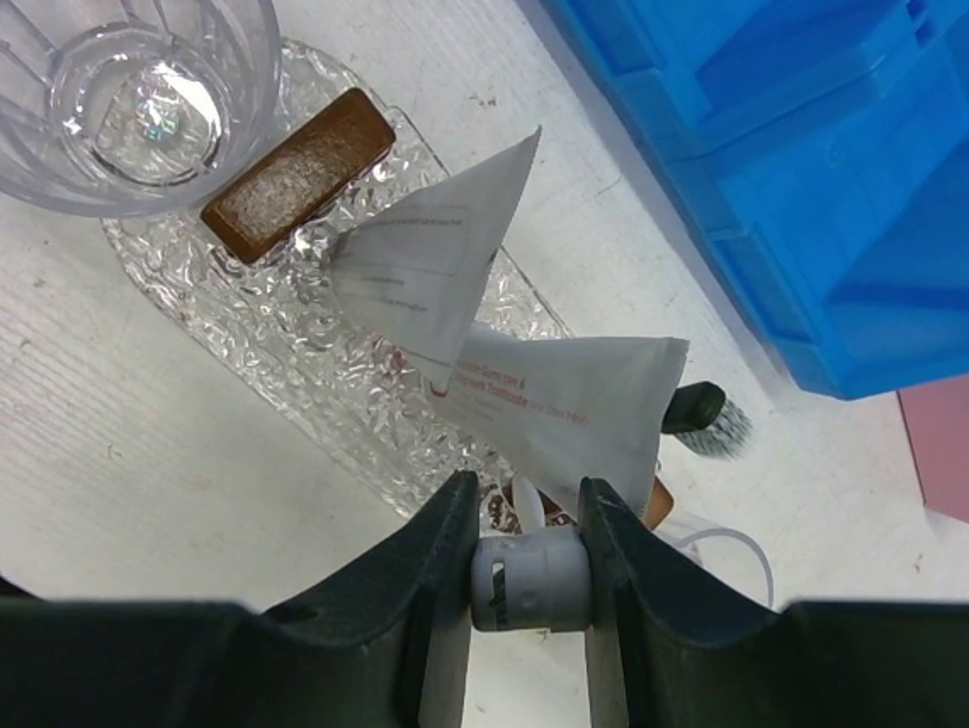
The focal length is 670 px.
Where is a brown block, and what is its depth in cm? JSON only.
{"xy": [298, 170], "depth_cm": 18.6}
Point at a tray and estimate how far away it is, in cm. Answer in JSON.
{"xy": [255, 341], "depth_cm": 26.5}
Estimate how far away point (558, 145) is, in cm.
30.7
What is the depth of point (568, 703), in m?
0.38
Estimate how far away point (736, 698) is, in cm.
4.4
